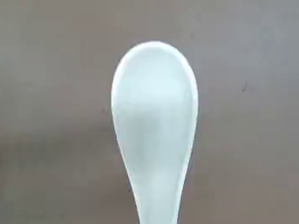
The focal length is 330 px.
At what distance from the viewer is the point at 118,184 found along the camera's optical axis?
48.5 cm

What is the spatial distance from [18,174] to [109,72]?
0.207 meters

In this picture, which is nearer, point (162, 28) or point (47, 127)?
point (162, 28)

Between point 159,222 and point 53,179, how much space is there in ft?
1.266

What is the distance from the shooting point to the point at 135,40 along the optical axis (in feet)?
1.528

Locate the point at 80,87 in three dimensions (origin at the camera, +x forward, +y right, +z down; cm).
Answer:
(48.0, -9.8, -3.4)

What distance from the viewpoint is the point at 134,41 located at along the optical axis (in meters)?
0.466

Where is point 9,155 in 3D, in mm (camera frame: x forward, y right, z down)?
(500, -206, 66)

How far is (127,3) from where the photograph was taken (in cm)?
46.3

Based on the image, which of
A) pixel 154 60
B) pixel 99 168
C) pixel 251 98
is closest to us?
pixel 154 60

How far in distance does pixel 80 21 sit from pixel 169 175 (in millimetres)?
378

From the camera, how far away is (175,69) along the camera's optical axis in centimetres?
14.4

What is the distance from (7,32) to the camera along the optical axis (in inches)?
19.10

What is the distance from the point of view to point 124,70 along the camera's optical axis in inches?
5.74

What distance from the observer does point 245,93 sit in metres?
0.454

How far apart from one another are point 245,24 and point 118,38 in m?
0.178

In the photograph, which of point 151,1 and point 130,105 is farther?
point 151,1

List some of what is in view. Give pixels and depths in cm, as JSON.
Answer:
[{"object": "white spoon", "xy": [156, 118], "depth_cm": 14.4}]
